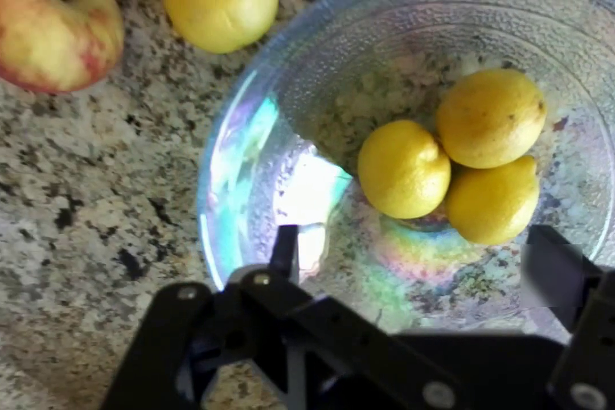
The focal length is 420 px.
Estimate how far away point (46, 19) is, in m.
0.221
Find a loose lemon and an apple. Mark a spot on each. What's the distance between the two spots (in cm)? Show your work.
Loose lemon: pixel (223, 23), depth: about 23.8 cm
Apple: pixel (49, 43), depth: about 22.5 cm
Offset across the image: about 9.2 cm
Depth offset = 23.8 - 22.5 = 1.3 cm
Distance = sqrt(offset across the image^2 + depth offset^2) = sqrt(9.2^2 + 1.3^2) = 9.3 cm
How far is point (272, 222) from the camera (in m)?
0.309
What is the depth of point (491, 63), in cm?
28.5
